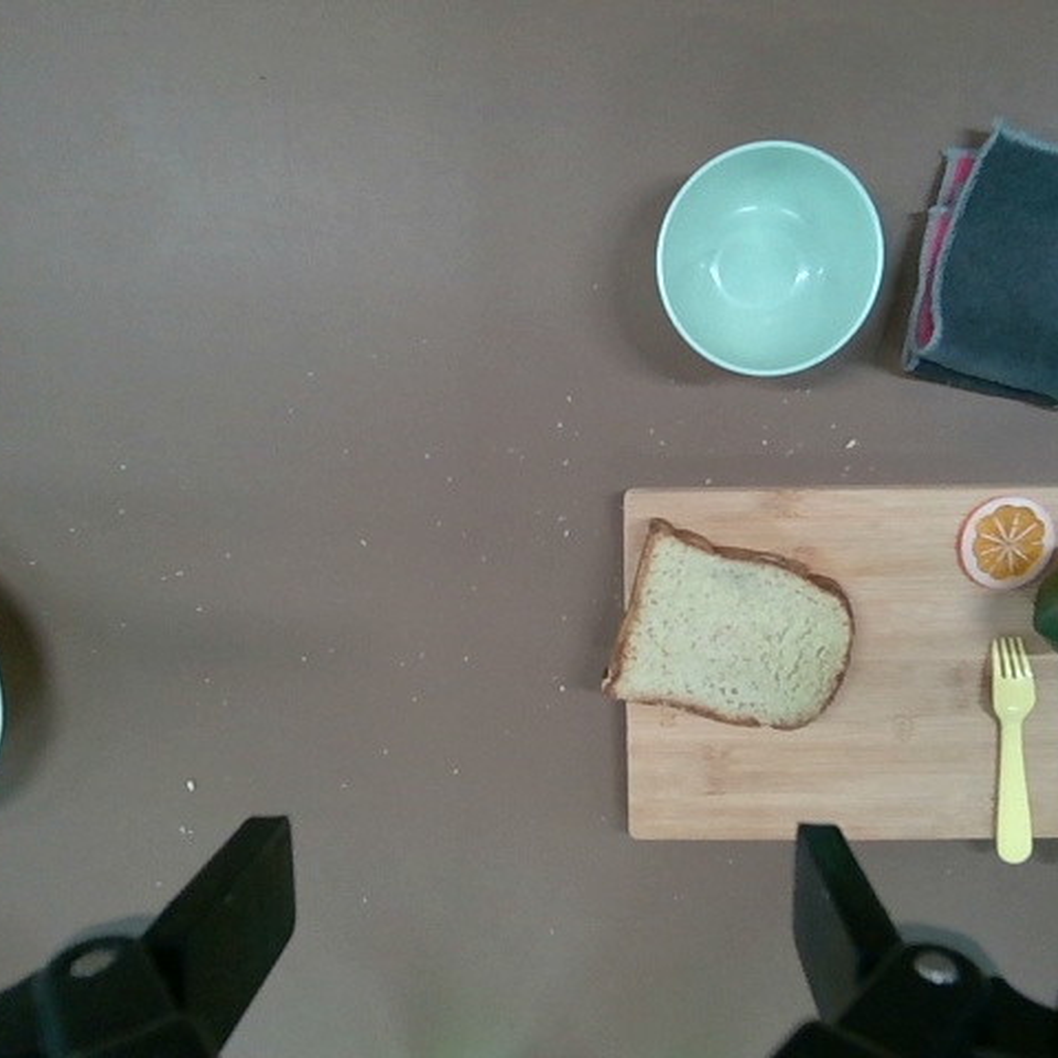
width of the bread near 737,638 = 5.5 inches
width of the pale green bowl near 770,254 = 4.7 inches
depth at the wooden cutting board near 898,761 = 21.9 inches
measured depth of the pale green bowl near 770,254 = 19.1 inches
